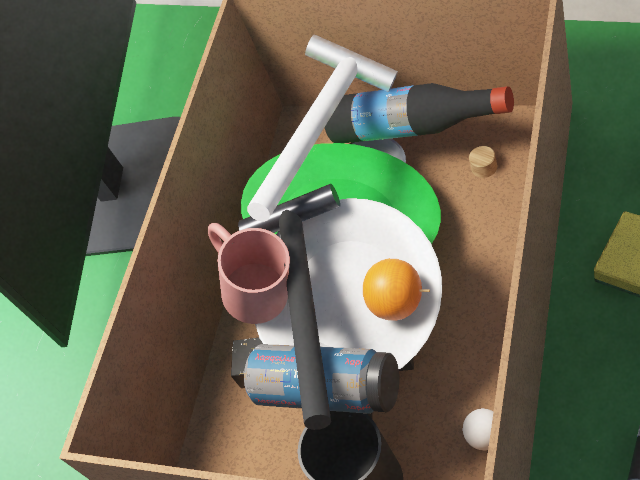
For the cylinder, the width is 3.1 cm.
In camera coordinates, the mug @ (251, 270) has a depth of 106.2 cm.
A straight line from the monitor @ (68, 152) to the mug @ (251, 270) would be 31.6 cm long.
